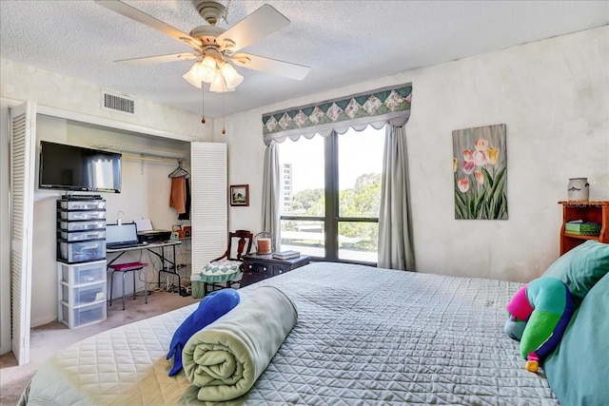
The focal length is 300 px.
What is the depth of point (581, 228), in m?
2.02
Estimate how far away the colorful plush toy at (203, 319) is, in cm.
120.7
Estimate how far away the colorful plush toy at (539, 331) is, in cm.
105.8
